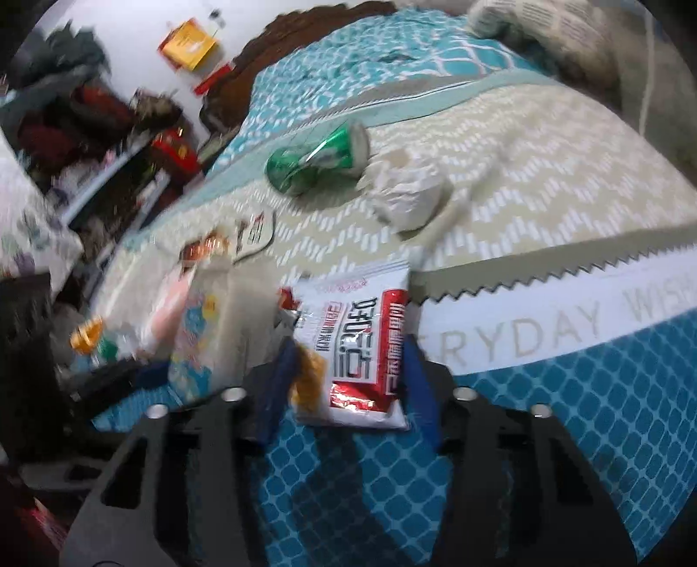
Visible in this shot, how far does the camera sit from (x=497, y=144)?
188 mm

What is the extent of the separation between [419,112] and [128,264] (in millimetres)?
756

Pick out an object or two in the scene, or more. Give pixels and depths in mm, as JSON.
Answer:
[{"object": "crumpled white paper ball", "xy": [410, 196], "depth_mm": 158}, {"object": "red-and-white snack wrapper", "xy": [366, 345], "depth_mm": 114}, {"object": "crushed green can", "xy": [318, 157], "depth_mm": 213}]

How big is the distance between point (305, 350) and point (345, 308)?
0.028 metres

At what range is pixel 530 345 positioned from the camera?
0.329ft

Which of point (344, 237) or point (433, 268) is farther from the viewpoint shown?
point (344, 237)

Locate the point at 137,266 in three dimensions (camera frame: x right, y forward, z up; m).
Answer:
(-0.265, 0.263, 0.017)

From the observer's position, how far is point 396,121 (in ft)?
1.067

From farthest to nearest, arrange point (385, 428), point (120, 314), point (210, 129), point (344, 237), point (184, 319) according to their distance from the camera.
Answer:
1. point (210, 129)
2. point (120, 314)
3. point (344, 237)
4. point (184, 319)
5. point (385, 428)

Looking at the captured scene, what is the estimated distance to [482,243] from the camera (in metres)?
0.145

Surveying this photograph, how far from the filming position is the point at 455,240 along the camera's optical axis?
15.6cm

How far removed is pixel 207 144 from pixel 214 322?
216.4cm

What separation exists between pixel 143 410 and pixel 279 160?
292 millimetres

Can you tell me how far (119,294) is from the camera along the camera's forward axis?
0.797 feet

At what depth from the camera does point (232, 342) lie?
12.1 cm

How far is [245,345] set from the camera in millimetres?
125

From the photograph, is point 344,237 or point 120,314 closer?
point 344,237

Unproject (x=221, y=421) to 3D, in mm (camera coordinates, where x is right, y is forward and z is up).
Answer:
(-36, 63, -41)
